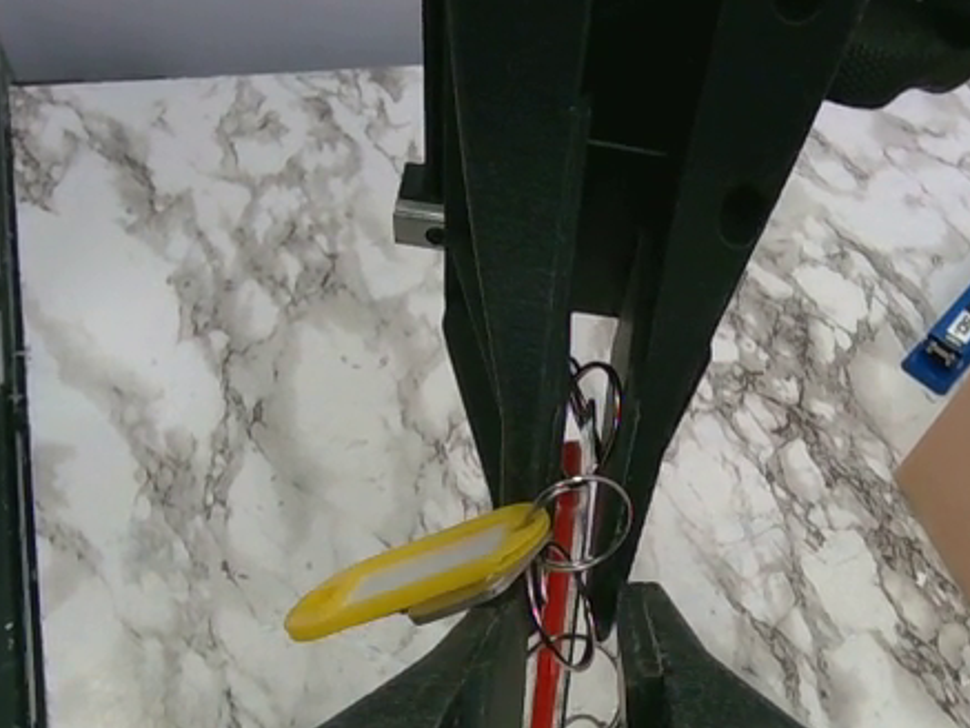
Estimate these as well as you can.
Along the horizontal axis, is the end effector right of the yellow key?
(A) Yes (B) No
(A)
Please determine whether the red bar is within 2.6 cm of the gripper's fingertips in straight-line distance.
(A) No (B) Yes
(B)
